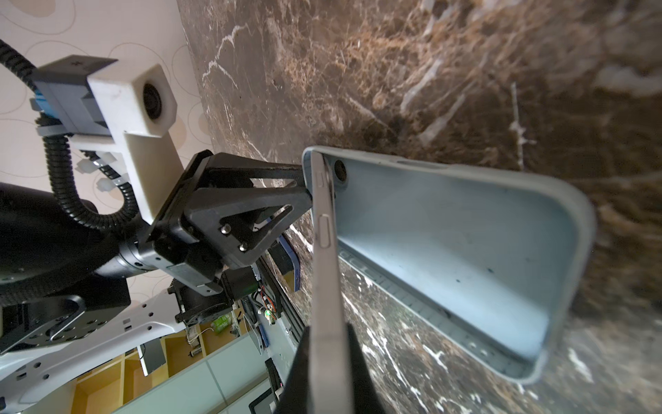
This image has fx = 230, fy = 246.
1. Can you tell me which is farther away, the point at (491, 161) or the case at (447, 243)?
the case at (447, 243)
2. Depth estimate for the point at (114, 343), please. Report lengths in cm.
33.5 cm
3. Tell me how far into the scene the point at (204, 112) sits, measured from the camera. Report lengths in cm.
52.5 cm
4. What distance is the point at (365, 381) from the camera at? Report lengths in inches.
2.5 in
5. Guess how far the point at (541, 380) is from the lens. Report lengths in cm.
8.7 cm
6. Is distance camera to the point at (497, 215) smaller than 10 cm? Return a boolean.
true
